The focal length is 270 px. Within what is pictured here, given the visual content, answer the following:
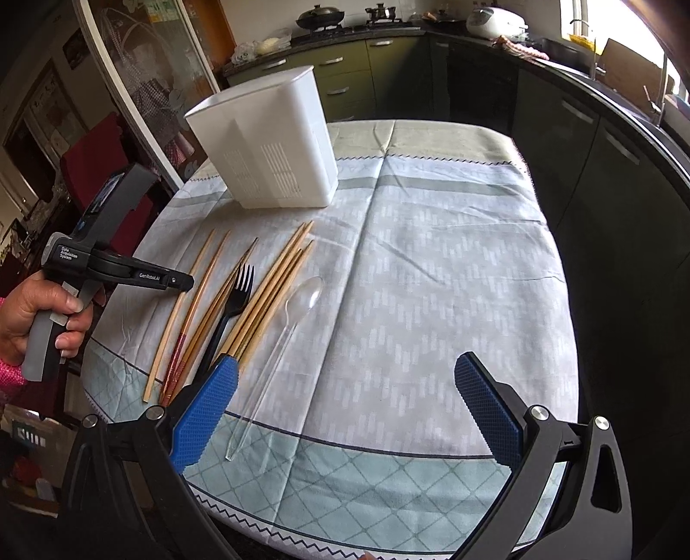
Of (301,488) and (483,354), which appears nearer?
(301,488)

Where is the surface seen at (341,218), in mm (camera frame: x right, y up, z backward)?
(-1, 73, -286)

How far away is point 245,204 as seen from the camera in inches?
13.00

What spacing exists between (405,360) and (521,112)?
1032mm

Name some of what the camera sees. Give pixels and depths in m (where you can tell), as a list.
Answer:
- clear spoon (280,345)
- tablecloth (431,280): 0.226 m

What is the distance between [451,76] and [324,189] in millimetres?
1398

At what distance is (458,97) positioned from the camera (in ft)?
3.52

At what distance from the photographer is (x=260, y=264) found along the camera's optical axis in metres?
0.28

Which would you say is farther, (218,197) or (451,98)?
(451,98)

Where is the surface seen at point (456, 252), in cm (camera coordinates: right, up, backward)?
(10.8, 3.1, -23.6)

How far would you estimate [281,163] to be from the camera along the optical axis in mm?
253

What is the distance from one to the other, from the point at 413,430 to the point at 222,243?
0.954 ft

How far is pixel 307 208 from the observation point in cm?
30.9

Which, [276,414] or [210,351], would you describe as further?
[210,351]

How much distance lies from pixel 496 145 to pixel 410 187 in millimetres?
185

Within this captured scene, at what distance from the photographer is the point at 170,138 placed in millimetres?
833

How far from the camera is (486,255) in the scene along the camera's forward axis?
0.748 feet

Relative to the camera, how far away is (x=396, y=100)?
4.714 ft
